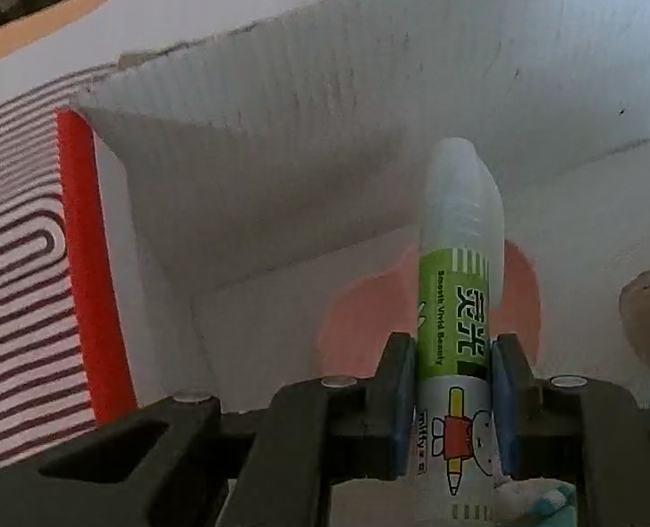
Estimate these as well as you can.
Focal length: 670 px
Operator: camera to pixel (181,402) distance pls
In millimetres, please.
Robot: 105
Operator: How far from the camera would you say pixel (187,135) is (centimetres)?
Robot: 17.9
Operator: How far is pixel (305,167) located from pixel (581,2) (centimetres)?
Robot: 10.0
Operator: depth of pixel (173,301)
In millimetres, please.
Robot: 210
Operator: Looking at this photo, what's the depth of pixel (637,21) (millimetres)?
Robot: 194
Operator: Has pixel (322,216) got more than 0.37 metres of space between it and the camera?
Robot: No.
